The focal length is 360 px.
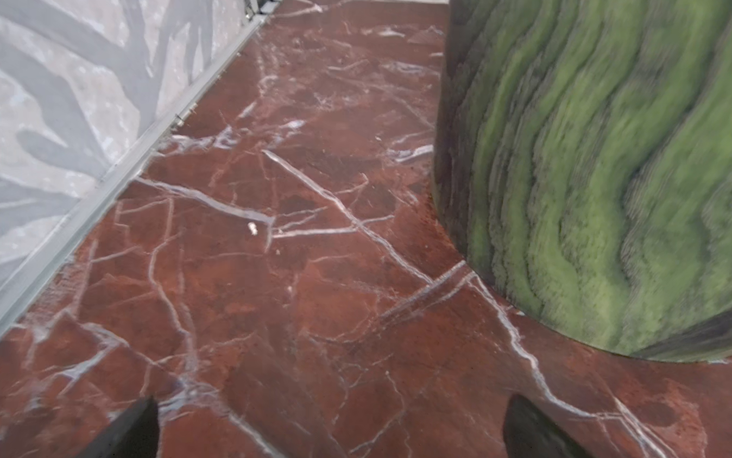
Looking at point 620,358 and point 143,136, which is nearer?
point 620,358

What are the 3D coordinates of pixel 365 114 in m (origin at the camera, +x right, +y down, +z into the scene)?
(-0.002, -0.080, 0.272)

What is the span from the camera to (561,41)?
11.1 centimetres

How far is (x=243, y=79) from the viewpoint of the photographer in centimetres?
29.6

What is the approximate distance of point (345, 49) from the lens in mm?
321

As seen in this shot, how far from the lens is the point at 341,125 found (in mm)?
265

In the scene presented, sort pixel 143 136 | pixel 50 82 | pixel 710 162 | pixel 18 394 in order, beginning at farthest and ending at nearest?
pixel 143 136 > pixel 50 82 > pixel 18 394 > pixel 710 162

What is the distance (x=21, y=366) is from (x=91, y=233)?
2.92 inches

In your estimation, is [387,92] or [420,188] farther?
[387,92]

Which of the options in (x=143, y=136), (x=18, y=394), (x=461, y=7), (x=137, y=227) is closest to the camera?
(x=461, y=7)

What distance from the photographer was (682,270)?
0.133 meters

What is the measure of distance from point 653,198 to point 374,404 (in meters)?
0.124

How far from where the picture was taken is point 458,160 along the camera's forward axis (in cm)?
17.0

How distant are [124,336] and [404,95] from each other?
9.37 inches

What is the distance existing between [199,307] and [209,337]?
17mm

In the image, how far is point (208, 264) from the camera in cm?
19.9

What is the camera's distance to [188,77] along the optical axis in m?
0.370

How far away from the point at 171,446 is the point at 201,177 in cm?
14.8

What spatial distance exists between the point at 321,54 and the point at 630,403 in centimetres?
30.0

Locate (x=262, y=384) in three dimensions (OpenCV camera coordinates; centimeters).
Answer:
(-4.8, 6.6, 16.6)

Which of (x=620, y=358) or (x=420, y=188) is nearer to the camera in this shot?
(x=620, y=358)

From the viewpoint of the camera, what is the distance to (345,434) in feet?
0.516

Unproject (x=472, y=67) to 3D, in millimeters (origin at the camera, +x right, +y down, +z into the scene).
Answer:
(39, -57, 140)
